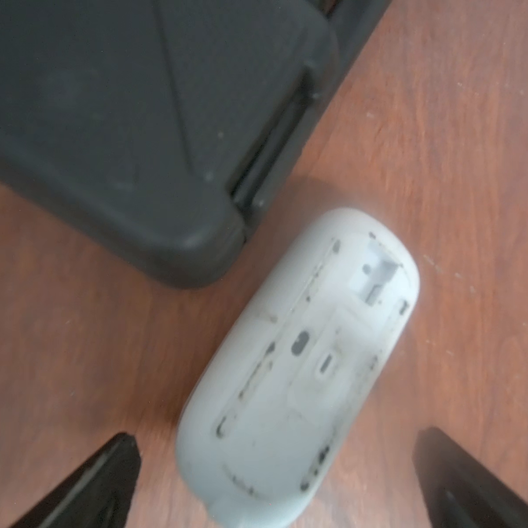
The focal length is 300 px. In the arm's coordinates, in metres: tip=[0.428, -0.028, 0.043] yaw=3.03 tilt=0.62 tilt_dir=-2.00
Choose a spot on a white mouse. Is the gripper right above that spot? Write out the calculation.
White mouse: pixel (276, 400)
Going straight down, the gripper lands at: (280, 435)
Error right in the image ≈ -0.002 m
Error up in the image ≈ 0.011 m
Image right, in the arm's axes = (cos(yaw), sin(yaw)) = (cos(3.03), sin(3.03)) = (-0.994, 0.111)
Image up, in the arm's axes = (-sin(yaw), cos(yaw)) = (-0.111, -0.994)
Move = error right × image right + error up × image up = -0.002 × (-0.994, 0.111) + 0.011 × (-0.111, -0.994) = (0.001, -0.011) m
Target = tip + move = (0.428, -0.028) + (0.001, -0.011) = (0.429, -0.039) m
Distance to move = √(0.001² + (-0.011)²) = 0.011 m
Lined up (within 0.02 m)? 0.011 < 0.02, so yes
